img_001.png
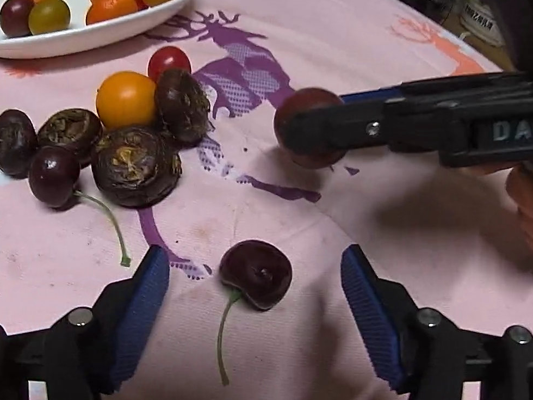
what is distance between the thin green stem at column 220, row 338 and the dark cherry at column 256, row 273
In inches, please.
1.2 inches
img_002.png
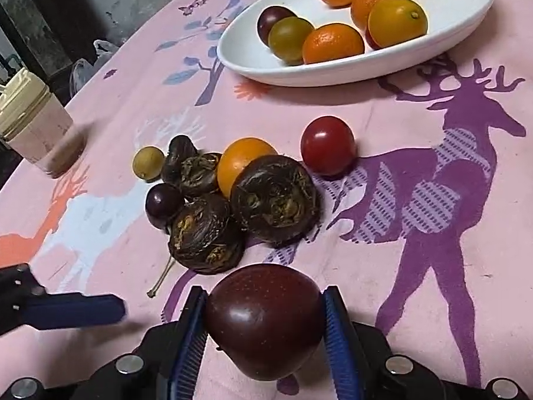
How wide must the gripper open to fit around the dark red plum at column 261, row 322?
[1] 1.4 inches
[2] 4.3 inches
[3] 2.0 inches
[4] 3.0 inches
[1] 1.4 inches
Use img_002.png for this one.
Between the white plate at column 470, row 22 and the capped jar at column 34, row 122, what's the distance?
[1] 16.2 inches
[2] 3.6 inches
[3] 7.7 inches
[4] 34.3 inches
[1] 16.2 inches
